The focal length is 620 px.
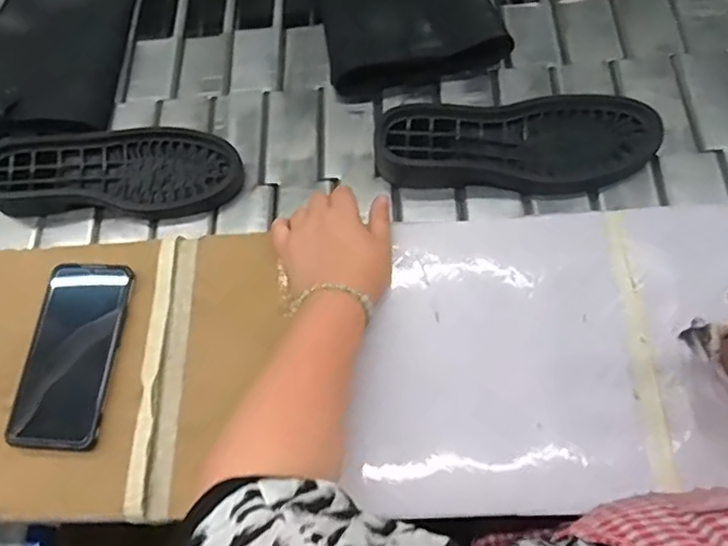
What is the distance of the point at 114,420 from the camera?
0.519m

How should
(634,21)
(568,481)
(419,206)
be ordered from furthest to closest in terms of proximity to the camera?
(634,21)
(419,206)
(568,481)

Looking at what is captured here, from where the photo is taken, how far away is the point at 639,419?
0.492 m

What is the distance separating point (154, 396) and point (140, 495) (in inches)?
3.06

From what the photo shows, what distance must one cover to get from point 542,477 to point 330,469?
166 millimetres

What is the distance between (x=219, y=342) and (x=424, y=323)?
0.574 feet

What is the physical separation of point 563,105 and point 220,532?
1.753 ft

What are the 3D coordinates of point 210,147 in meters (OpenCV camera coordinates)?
(-0.163, -0.134, 0.655)

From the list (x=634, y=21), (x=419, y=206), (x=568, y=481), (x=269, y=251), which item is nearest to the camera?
(x=568, y=481)

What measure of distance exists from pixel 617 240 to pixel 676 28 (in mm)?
289

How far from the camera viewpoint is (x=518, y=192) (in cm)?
62.1

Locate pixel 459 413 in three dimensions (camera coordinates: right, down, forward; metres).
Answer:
(0.077, 0.115, 0.519)

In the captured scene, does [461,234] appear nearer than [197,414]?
No

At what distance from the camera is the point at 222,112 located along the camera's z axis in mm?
695

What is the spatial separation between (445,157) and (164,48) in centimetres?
38.2

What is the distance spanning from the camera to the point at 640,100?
646mm

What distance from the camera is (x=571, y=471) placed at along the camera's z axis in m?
0.497

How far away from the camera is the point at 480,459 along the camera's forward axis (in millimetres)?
510

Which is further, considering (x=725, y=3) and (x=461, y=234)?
(x=725, y=3)

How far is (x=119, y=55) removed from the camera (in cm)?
73.0

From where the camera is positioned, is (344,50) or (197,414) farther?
(344,50)

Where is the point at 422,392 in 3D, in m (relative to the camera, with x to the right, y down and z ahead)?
(0.048, 0.099, 0.522)

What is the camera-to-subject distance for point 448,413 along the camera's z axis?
0.519 m
